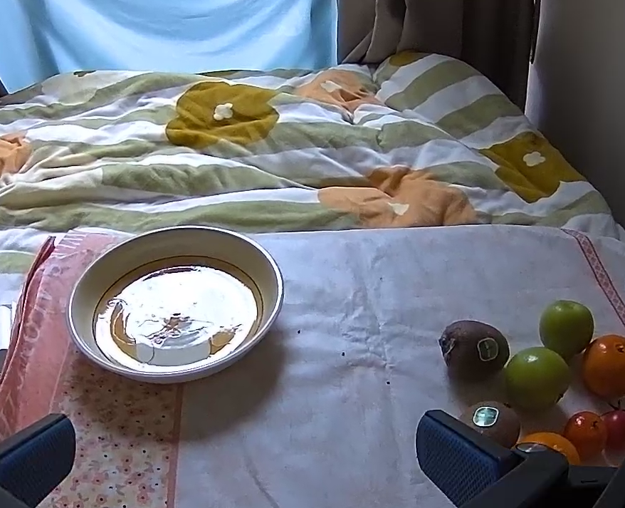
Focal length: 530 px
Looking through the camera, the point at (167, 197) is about 99.4cm away.
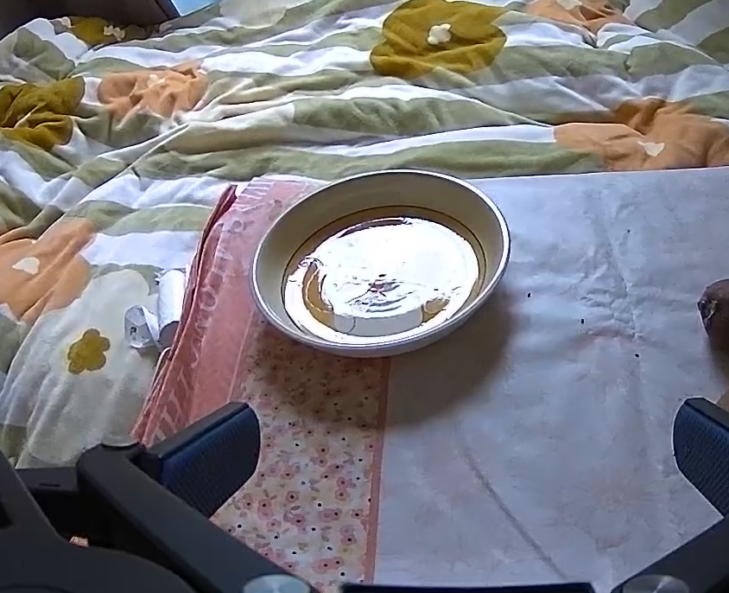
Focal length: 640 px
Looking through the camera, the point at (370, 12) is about 124.4cm away.
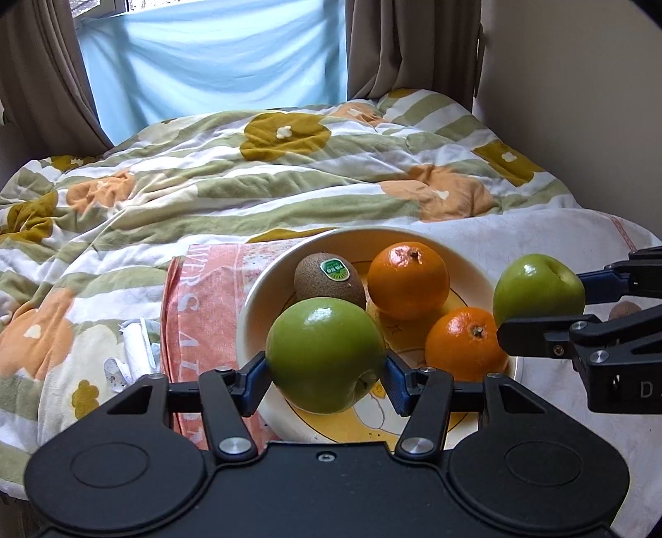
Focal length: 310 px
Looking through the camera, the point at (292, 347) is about 11.9cm away.
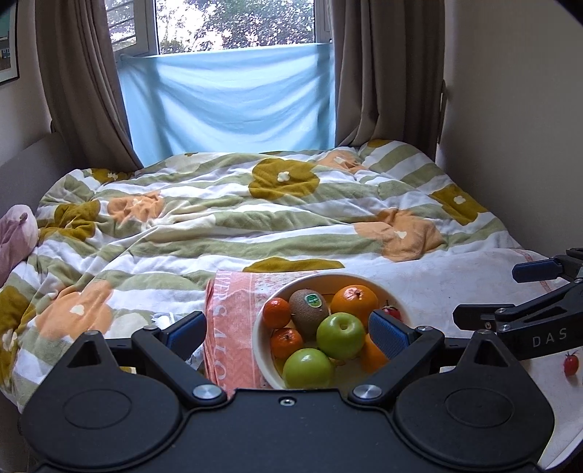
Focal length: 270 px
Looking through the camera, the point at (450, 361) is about 8.2cm away.
